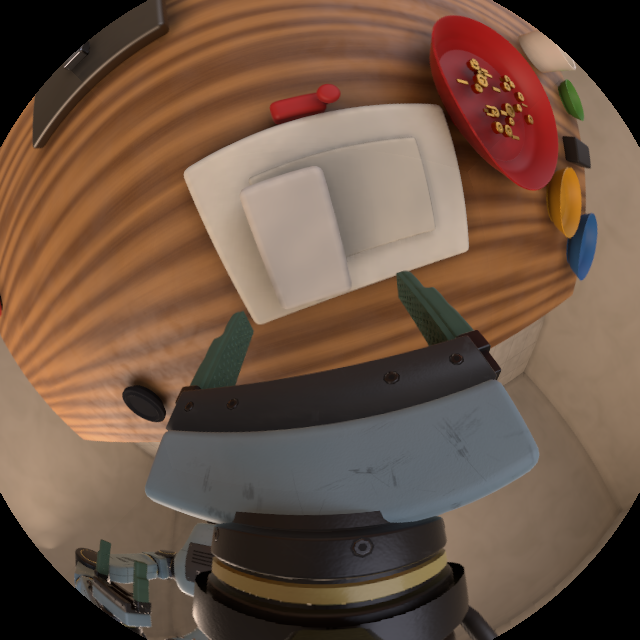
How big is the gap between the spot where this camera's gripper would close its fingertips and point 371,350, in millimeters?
180

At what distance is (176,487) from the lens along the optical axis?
3.9 cm

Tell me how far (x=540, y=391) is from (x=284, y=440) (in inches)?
137.58

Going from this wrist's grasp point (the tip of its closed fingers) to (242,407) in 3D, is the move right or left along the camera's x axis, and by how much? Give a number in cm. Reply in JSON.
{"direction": "left", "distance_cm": 2.5}

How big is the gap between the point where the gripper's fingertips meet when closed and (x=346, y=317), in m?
0.124

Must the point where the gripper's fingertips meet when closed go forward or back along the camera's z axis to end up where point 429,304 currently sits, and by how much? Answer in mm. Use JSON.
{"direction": "back", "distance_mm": 52}

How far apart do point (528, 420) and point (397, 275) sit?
3079 millimetres

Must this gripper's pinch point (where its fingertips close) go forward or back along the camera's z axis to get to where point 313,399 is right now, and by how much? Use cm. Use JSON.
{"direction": "back", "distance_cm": 9.3}

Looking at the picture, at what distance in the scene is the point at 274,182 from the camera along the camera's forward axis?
0.399 feet

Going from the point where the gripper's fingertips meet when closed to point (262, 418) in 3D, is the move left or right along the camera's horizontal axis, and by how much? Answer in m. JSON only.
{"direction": "left", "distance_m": 0.017}

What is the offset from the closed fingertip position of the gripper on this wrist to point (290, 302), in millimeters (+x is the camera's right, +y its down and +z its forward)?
(-23, -2, 16)

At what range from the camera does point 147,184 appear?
0.151 meters

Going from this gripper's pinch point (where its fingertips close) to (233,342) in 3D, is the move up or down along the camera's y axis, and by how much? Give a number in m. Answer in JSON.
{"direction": "down", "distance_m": 0.026}

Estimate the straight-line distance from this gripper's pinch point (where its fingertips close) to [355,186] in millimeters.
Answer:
108

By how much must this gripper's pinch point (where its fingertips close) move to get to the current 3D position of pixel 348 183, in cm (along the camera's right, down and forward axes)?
(2.4, -10.5, 0.9)

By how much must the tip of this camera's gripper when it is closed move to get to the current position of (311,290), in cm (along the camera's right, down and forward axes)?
(-0.7, -1.1, 1.3)

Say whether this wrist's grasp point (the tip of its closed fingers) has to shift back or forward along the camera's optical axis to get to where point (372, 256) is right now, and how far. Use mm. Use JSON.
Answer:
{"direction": "forward", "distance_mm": 52}

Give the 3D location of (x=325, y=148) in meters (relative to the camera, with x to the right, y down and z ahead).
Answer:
(0.005, -0.146, 0.146)

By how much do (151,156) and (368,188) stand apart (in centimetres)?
23.0

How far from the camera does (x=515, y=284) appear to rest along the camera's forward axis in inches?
11.32
